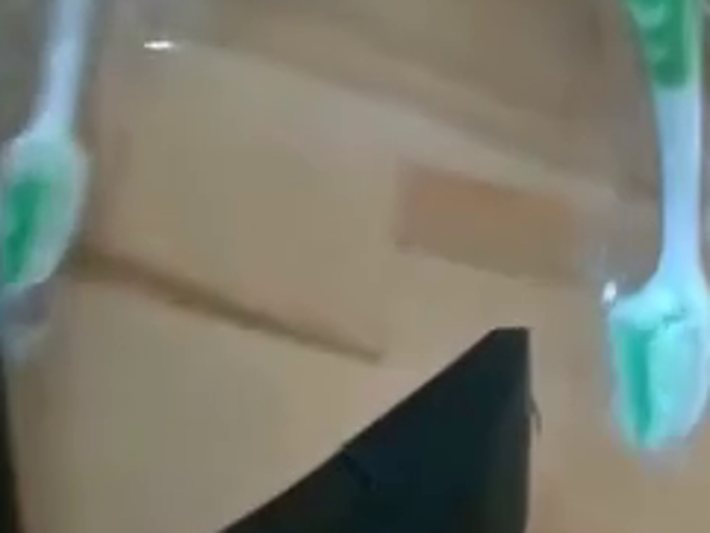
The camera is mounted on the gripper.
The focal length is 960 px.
Question: What's the 3D distance pixel (72, 449) to the green toothbrush @ (667, 25)? Reply in plain English.
Answer: It's about 167 mm.

Question: Where along the depth axis is pixel (637, 27), counting from the camera? Reply in plain English.
Answer: Looks like 133 mm.

Question: Need the farther of the green toothbrush @ (667, 25) and pixel (198, 481) from the camera. Reply in plain English.
Answer: Pixel (198, 481) sits farther back.

Question: Camera distance of pixel (522, 110)? Reply in plain English.
Answer: Roughly 150 mm from the viewpoint.

Question: What's the as-the-crow-flies distance from pixel (637, 27) to pixel (522, 110)? Reply in plain English.
Answer: Roughly 24 mm.

Question: What is the depth value of pixel (72, 449)? Reply in plain English.
Answer: Roughly 235 mm from the viewpoint.

